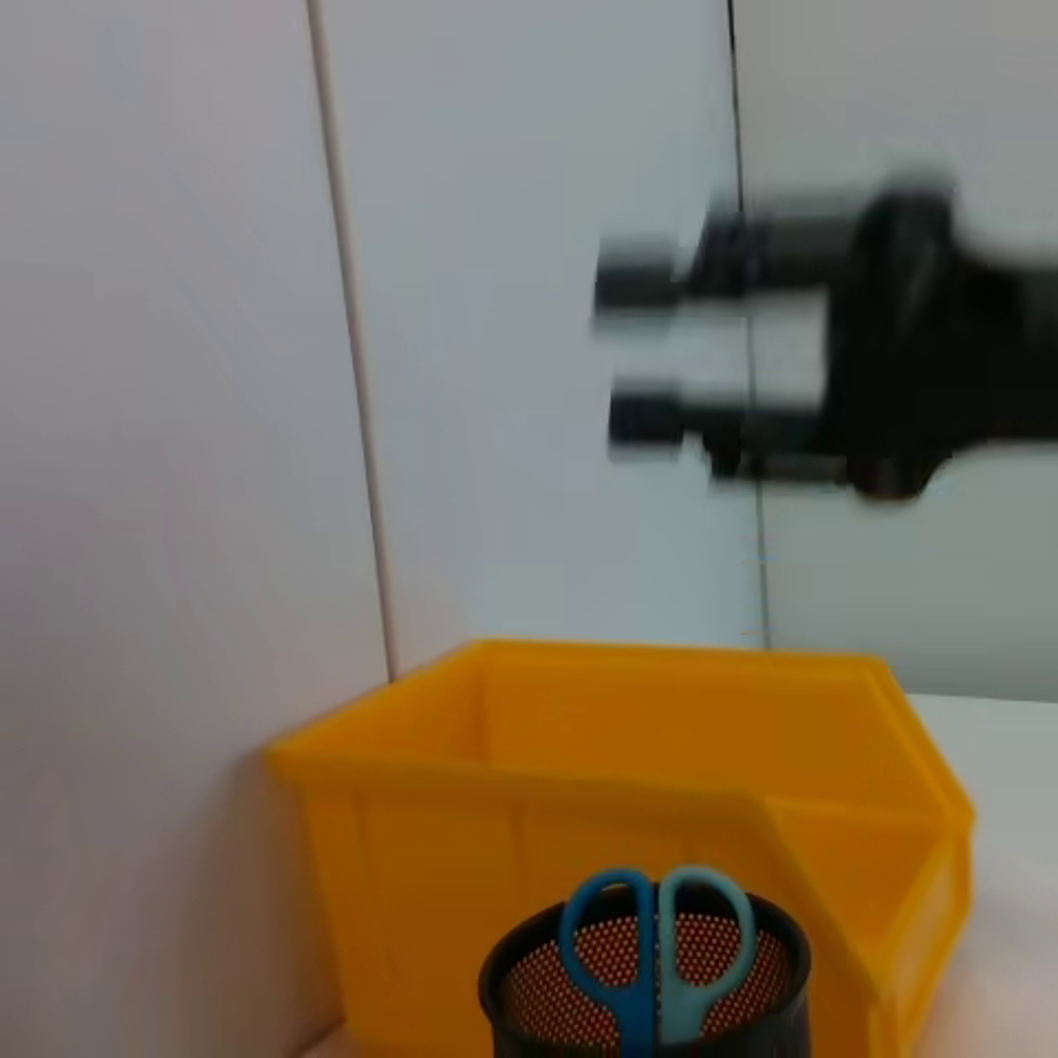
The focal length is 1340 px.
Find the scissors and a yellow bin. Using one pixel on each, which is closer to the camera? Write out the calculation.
Scissors: pixel (688, 1003), depth ≈ 35.2 cm
Yellow bin: pixel (525, 726), depth ≈ 58.3 cm
Depths: 35.2 < 58.3
Closer to the camera: scissors
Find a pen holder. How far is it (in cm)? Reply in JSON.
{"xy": [536, 1008], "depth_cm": 35.4}
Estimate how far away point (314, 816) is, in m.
0.473
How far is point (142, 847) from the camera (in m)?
0.433
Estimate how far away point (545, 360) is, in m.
0.642
